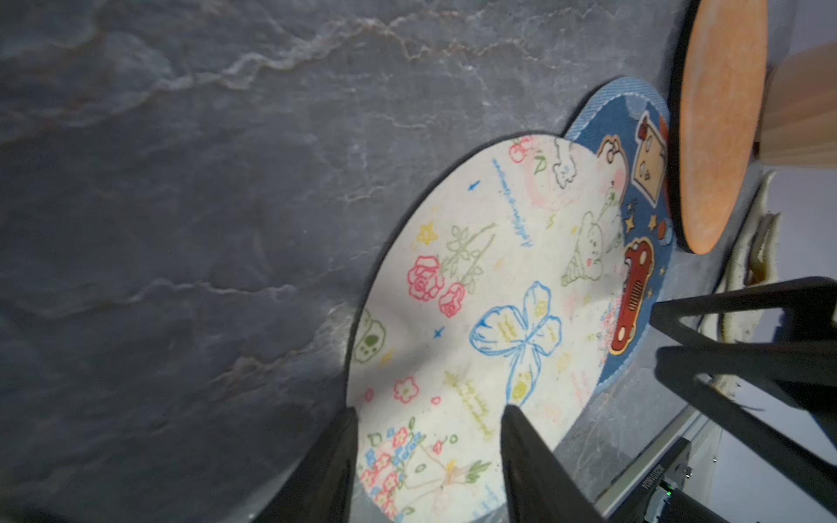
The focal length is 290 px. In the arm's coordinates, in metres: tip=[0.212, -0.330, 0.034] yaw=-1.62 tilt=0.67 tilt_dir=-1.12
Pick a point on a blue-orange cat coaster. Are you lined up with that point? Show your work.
Blue-orange cat coaster: pixel (620, 126)
Going straight down, the gripper lands at: (397, 399)
Error right in the image ≈ 0.138 m
Error up in the image ≈ 0.105 m
Image right, in the arm's axes = (cos(yaw), sin(yaw)) = (cos(-1.62), sin(-1.62)) = (-0.049, -0.999)
Image up, in the arm's axes = (-sin(yaw), cos(yaw)) = (0.999, -0.049)
Move = error right × image right + error up × image up = 0.138 × (-0.049, -0.999) + 0.105 × (0.999, -0.049) = (0.098, -0.143) m
Target = tip + move = (0.212, -0.330) + (0.098, -0.143) = (0.310, -0.473) m
Length of the move = √(0.098² + (-0.143)²) = 0.173 m
Lined up (within 0.02 m)? 0.173 ≥ 0.02, so no
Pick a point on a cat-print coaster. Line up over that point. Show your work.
Cat-print coaster: pixel (486, 325)
Going straight down, the gripper lands at: (397, 399)
Error right in the image ≈ 0.043 m
Error up in the image ≈ 0.017 m
Image right, in the arm's axes = (cos(yaw), sin(yaw)) = (cos(-1.62), sin(-1.62)) = (-0.049, -0.999)
Image up, in the arm's axes = (-sin(yaw), cos(yaw)) = (0.999, -0.049)
Move = error right × image right + error up × image up = 0.043 × (-0.049, -0.999) + 0.017 × (0.999, -0.049) = (0.015, -0.044) m
Target = tip + move = (0.212, -0.330) + (0.015, -0.044) = (0.227, -0.374) m
Length of the move = √(0.015² + (-0.044)²) = 0.046 m
Lined up to begin with (within 0.02 m)? 0.046 ≥ 0.02, so no
